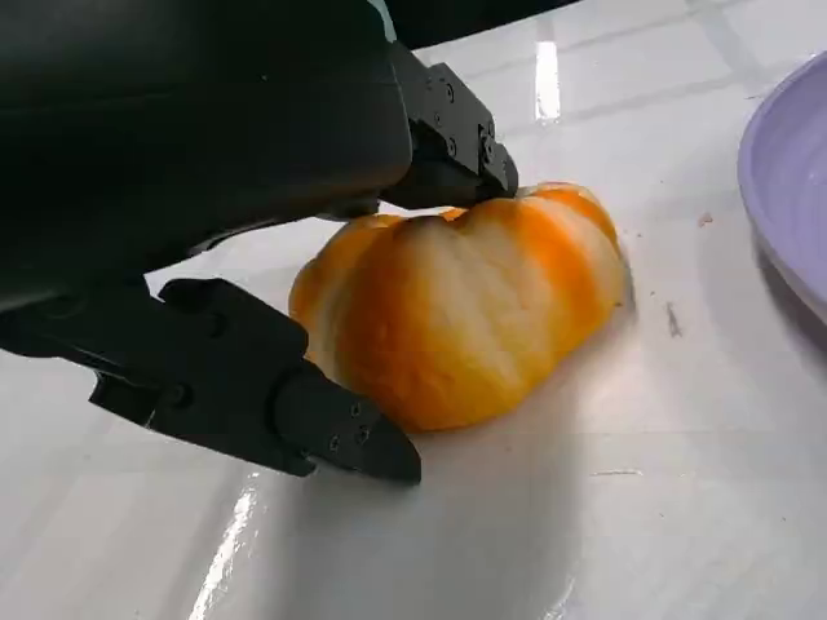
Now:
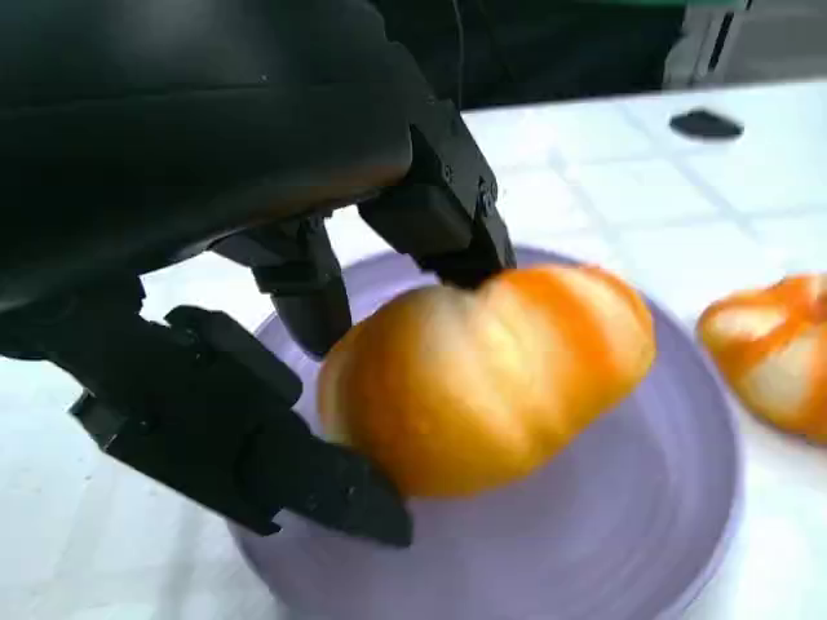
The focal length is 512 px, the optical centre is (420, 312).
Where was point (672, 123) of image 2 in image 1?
out of view
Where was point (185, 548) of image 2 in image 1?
[724, 427]
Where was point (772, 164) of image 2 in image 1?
out of view
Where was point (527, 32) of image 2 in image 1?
out of view
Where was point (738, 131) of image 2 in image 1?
out of view
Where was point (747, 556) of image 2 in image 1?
out of view
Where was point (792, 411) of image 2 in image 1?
out of view
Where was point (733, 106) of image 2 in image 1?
out of view
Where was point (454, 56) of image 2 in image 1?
out of view
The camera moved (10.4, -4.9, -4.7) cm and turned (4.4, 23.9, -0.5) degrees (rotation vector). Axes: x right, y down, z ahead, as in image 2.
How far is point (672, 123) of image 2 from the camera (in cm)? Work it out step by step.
Same point in image 1: out of view, so can't triangulate
Depth ≈ 44.3 cm
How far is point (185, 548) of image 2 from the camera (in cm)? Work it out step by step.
Same point in image 1: (724, 427)
Lens distortion: small
Without the rotation = (724, 427) rotated by (-4.4, -23.9, 0.5) degrees = (483, 452)
Shift in x = 483 − 185 = 298 px
Pixels from centre = 483 − 420 = 63 px
Depth = (focal length × move right − pixels from centre × move ahead) / shift = (512 × 10.4 − 63 × (-4.7)) / 298 = (5324.8 − (-296.1)) / 298 = 5620.9 / 298 = 18.9 cm
